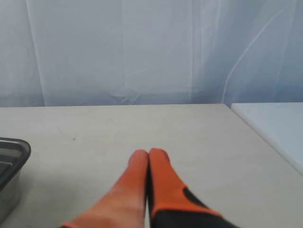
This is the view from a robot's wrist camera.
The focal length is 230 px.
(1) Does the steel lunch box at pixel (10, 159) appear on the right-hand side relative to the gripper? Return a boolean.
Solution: false
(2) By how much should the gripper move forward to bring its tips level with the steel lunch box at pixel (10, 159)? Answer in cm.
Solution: roughly 17.9 centimeters
